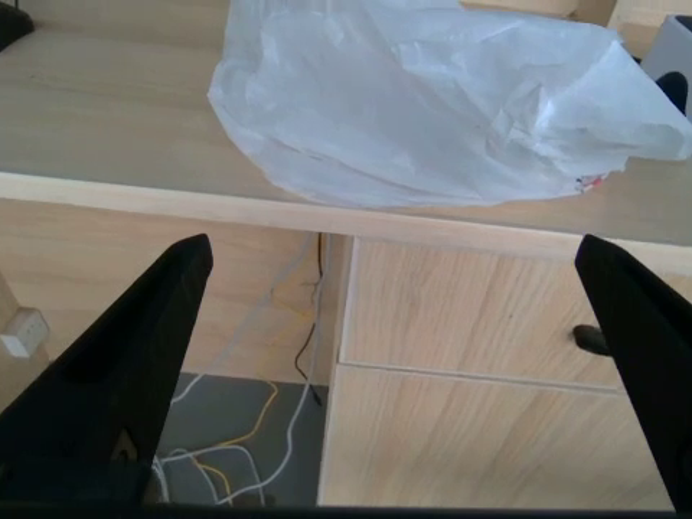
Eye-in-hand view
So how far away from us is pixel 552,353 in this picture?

Looks like 36.4 cm.

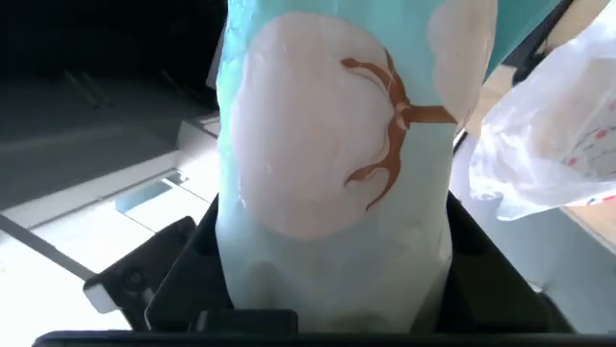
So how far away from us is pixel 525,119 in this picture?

Looks like 54.8 cm.

